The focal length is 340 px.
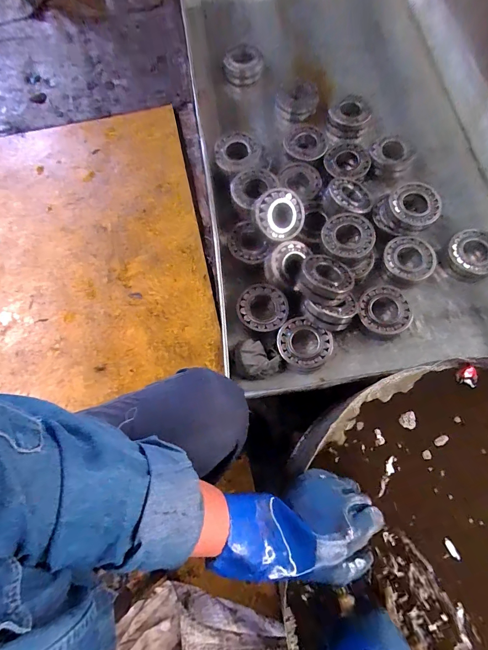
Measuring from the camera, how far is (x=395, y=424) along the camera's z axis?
514 millimetres

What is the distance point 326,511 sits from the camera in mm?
403

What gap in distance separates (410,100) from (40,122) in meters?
1.50

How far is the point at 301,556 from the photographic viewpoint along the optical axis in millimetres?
370

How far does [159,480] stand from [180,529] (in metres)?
0.05

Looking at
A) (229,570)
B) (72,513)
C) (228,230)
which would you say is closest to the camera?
(72,513)

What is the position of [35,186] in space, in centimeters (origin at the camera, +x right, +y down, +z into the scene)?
(-75.0, -49.8, 120.9)

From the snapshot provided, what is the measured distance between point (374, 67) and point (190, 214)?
774 millimetres

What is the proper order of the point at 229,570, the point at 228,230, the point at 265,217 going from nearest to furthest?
the point at 229,570 → the point at 265,217 → the point at 228,230

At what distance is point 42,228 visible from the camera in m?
1.10

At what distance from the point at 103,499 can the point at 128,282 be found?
0.82 m

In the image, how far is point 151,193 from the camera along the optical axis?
1112mm

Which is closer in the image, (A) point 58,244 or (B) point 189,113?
(A) point 58,244

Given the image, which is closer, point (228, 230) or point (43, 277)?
point (228, 230)

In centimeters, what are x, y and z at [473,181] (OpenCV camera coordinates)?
(55.4, -34.7, 81.3)

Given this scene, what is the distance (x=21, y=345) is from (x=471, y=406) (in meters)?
1.03

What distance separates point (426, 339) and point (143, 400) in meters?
0.62

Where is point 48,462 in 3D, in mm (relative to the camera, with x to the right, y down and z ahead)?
(-129, 91, 222)

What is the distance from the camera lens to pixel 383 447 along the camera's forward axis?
19.80 inches

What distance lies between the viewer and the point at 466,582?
0.45 meters

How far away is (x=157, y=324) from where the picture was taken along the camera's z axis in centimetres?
91.7

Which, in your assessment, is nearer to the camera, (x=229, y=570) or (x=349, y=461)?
(x=229, y=570)

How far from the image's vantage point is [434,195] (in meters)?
0.73
